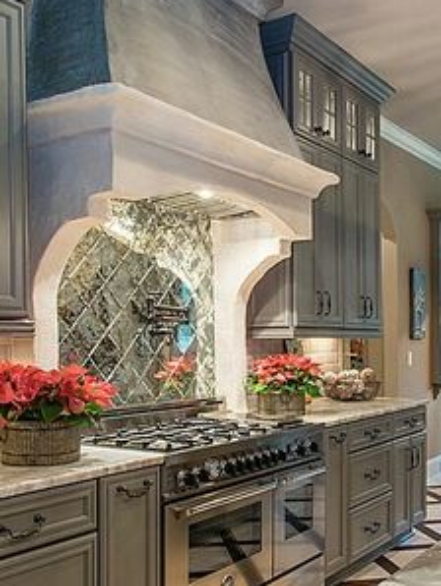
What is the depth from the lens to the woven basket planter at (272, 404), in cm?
405.5
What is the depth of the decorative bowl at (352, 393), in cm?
510.5
